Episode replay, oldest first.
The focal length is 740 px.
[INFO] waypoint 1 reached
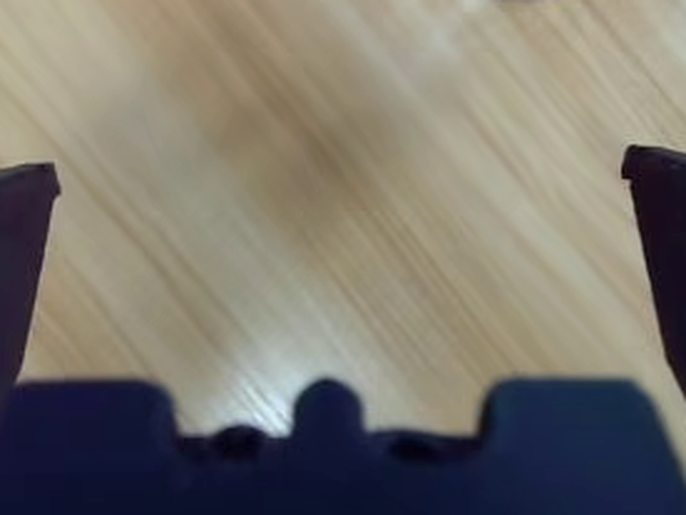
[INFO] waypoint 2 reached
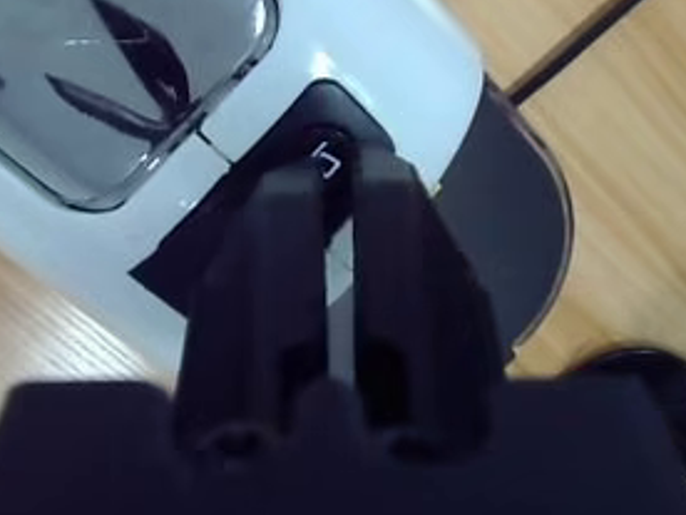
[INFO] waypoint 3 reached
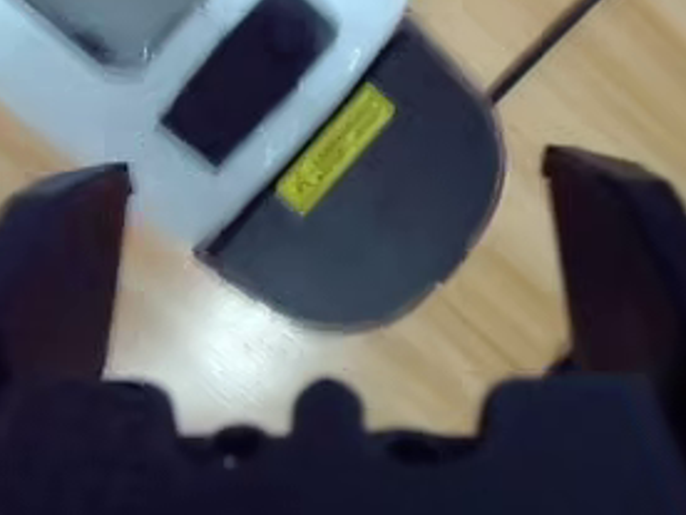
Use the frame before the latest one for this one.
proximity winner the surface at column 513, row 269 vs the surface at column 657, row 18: surface at column 513, row 269
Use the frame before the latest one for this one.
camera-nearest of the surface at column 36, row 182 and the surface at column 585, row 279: surface at column 36, row 182
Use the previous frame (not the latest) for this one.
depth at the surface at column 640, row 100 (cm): 37.2
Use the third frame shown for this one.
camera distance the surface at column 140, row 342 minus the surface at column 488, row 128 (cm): 15.7
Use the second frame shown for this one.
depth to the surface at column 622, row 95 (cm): 37.0
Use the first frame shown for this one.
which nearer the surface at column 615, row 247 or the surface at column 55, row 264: surface at column 55, row 264
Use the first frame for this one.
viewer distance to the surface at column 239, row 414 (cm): 30.4
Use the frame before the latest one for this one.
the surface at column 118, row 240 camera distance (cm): 12.5
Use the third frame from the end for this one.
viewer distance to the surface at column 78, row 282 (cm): 29.4
